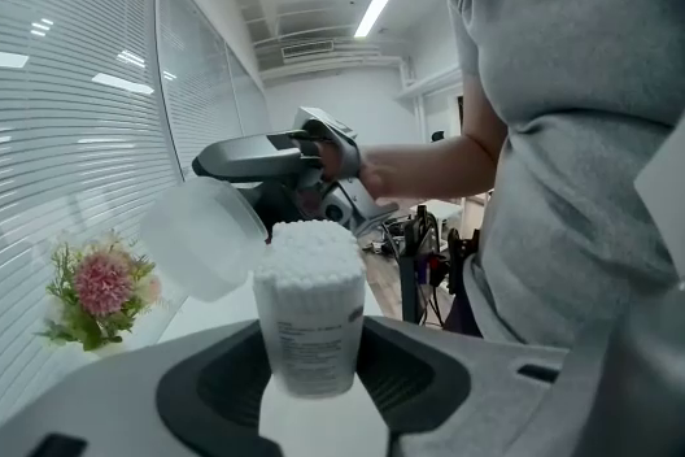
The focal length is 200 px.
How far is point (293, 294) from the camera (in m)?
0.074
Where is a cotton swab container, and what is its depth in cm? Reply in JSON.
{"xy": [310, 273], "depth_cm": 7.7}
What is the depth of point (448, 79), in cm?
260.7
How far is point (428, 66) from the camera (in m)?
2.947
